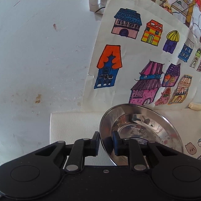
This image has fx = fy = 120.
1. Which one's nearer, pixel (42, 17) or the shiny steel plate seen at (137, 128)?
pixel (42, 17)
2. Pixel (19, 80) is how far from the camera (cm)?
around 15.3 centimeters
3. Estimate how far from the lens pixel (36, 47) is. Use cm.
around 13.5 centimeters
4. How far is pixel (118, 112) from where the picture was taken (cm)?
around 19.3 centimeters
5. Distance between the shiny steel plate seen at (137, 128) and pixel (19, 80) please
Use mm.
around 218 millimeters
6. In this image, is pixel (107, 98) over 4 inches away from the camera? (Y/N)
Y
